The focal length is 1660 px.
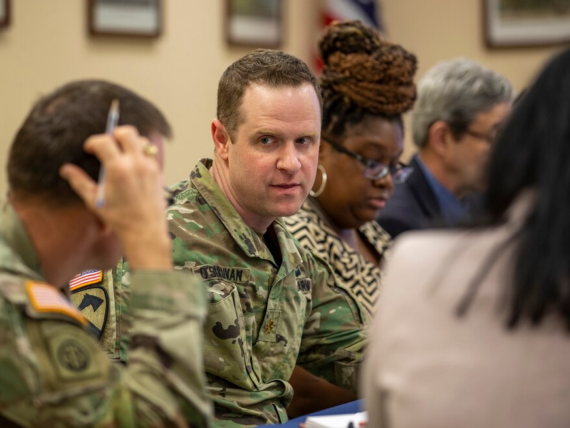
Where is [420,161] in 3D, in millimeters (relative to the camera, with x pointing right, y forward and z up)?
(634, 7781, 243)

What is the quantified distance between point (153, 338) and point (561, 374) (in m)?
0.72

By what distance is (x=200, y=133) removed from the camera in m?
9.72

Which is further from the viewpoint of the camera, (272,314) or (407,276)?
(272,314)

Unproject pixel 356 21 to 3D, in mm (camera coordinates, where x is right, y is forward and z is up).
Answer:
(296, 6879, 793)

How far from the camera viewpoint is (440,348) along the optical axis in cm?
238

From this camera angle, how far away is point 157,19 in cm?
907

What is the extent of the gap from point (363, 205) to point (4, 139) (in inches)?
88.1

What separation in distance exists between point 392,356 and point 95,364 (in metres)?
0.52

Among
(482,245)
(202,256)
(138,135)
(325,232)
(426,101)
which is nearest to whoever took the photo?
(482,245)

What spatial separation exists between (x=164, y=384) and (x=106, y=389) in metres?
0.09

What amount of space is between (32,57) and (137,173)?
17.4 feet

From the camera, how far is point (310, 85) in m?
4.89

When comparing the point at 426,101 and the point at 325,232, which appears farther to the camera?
the point at 426,101

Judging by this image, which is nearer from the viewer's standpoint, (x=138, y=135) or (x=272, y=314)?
(x=138, y=135)

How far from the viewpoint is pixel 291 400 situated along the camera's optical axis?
4964mm

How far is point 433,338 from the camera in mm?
2388

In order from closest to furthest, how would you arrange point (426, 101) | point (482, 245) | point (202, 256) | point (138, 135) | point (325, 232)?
point (482, 245) < point (138, 135) < point (202, 256) < point (325, 232) < point (426, 101)

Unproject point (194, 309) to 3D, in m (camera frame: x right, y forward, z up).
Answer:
(-0.15, 2.77, -0.16)

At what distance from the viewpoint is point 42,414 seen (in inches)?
101

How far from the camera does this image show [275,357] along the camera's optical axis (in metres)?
4.59

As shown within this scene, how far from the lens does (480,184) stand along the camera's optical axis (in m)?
2.51

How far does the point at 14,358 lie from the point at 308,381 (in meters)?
2.51
